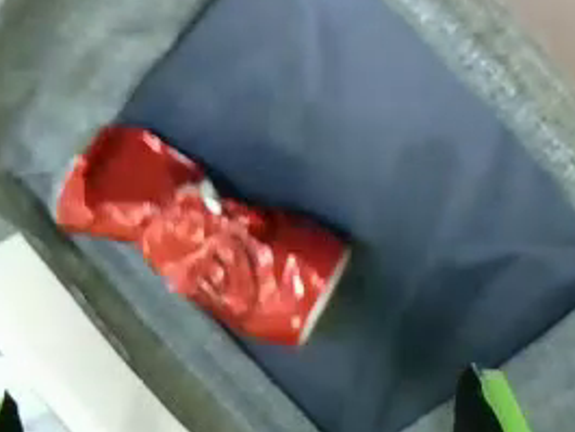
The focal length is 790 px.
**Estimate how far the grey basket lettered CAN @ (x=493, y=57) lies from the crumpled red can @ (x=200, y=237) in the physical scene. (in inches)**
6.3 in.

**Looking at this photo, is the grey basket lettered CAN @ (x=493, y=57) or the spot at pixel (x=168, y=153) farther from where the picture was taken?**
The spot at pixel (x=168, y=153).

**What's the length of the vector from the spot at pixel (x=40, y=33) to the spot at pixel (x=168, y=153)? (in inches)**
3.0 in.

**How far away does the crumpled red can @ (x=200, y=237) sit from the point where this was shot? (in inches)**
13.0 in.

